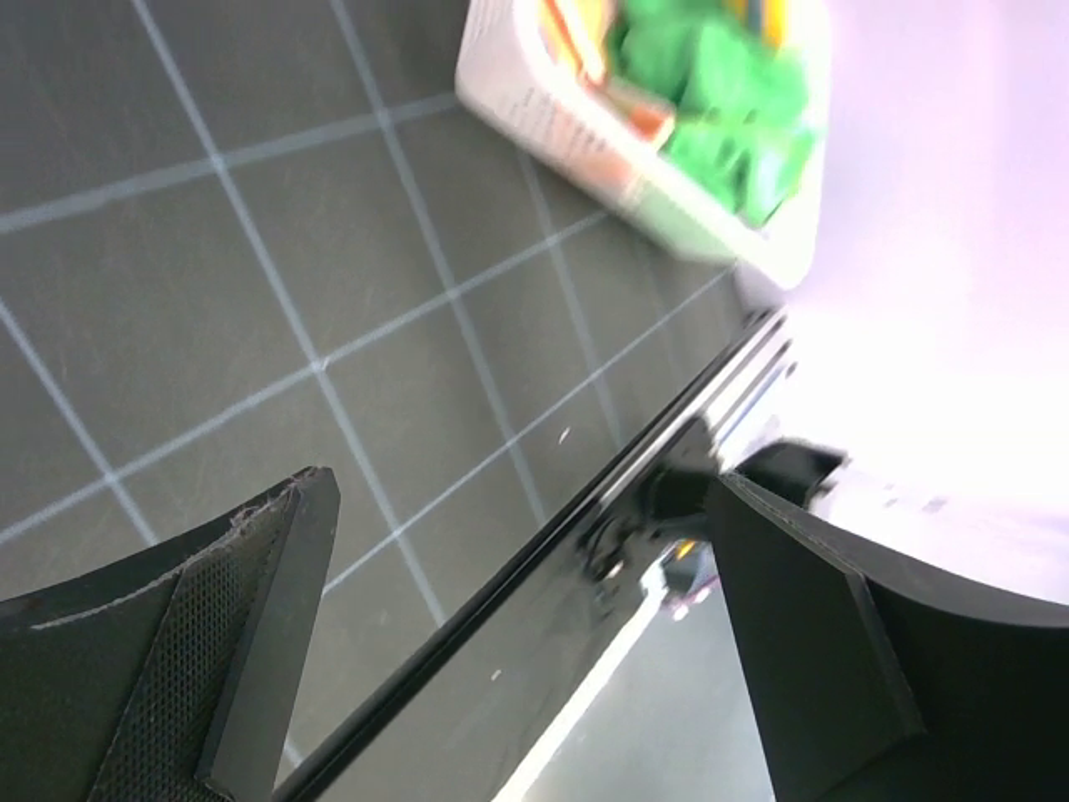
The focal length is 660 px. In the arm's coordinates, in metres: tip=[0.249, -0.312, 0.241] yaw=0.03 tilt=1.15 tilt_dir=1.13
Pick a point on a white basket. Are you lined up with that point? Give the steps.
White basket: at (510, 82)
Going straight down, the gripper lands at: (187, 468)
Offset right in the picture ≈ 0.137 m
Offset up in the picture ≈ 0.213 m
Picture right, in the arm's axes = (cos(yaw), sin(yaw)) = (cos(0.03), sin(0.03)) = (1.000, 0.030)
Picture up, in the arm's axes = (-sin(yaw), cos(yaw)) = (-0.030, 1.000)
Move = offset right · picture right + offset up · picture up = 0.137 · (1.000, 0.030) + 0.213 · (-0.030, 1.000) = (0.131, 0.217) m
Goal = tip + move = (0.249, -0.312) + (0.131, 0.217) = (0.380, -0.095) m
Length of the move = √(0.131² + 0.217²) = 0.253 m
Lined up (within 0.02 m)? 0.253 ≥ 0.02, so no
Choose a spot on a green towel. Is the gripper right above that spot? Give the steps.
Green towel: at (744, 141)
Going straight down, the gripper lands at: (187, 468)
Offset right in the picture ≈ 0.347 m
Offset up in the picture ≈ 0.241 m
Picture right, in the arm's axes = (cos(yaw), sin(yaw)) = (cos(0.03), sin(0.03)) = (1.000, 0.030)
Picture up, in the arm's axes = (-sin(yaw), cos(yaw)) = (-0.030, 1.000)
Move = offset right · picture right + offset up · picture up = 0.347 · (1.000, 0.030) + 0.241 · (-0.030, 1.000) = (0.340, 0.251) m
Goal = tip + move = (0.249, -0.312) + (0.340, 0.251) = (0.589, -0.061) m
Length of the move = √(0.340² + 0.251²) = 0.423 m
Lined up (within 0.02 m)? 0.423 ≥ 0.02, so no
